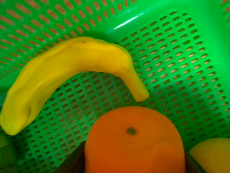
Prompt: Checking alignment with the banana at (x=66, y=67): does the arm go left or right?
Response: Left

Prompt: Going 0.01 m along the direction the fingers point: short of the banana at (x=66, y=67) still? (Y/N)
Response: Y

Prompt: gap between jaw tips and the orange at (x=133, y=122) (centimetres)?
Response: 3.1 cm

